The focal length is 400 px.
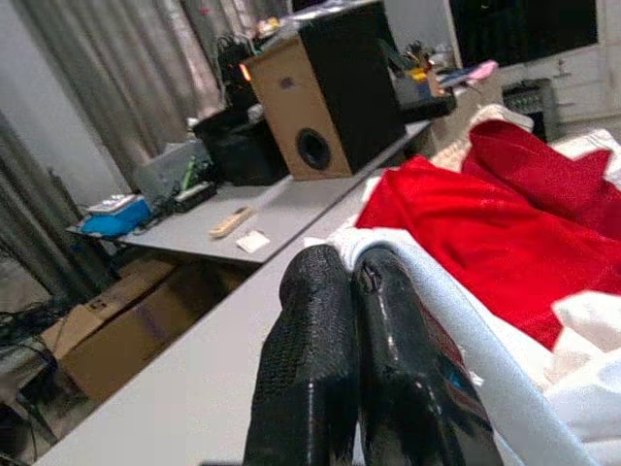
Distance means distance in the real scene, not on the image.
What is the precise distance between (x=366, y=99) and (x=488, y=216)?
67.4cm

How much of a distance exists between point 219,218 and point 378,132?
46.8 cm

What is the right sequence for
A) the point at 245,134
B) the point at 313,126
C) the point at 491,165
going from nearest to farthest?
the point at 491,165 → the point at 313,126 → the point at 245,134

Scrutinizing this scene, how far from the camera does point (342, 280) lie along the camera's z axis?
0.254 ft

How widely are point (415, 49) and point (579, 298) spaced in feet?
3.721

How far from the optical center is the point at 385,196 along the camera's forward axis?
432 millimetres

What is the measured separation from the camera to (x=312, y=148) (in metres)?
0.979

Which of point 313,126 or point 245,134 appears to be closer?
point 313,126

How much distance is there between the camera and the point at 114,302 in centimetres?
124.4

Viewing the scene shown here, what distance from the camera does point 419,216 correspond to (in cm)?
38.4

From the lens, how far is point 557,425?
91 millimetres

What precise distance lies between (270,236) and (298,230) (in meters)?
0.067

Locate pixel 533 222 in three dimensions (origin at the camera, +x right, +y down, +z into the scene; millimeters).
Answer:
(182, -9, 325)

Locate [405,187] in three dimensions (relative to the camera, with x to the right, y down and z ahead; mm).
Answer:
(100, -50, 429)

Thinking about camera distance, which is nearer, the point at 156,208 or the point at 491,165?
the point at 491,165

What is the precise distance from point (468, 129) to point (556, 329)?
251 millimetres

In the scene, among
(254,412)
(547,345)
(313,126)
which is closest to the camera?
(254,412)

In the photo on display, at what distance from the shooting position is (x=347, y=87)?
90.4cm

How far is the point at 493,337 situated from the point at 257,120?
1054 millimetres

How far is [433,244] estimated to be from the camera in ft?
1.158

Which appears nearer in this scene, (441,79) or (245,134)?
(245,134)

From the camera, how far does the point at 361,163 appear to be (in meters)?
0.948

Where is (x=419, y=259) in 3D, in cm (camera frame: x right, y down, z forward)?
(2.4, 0.6, 8.8)
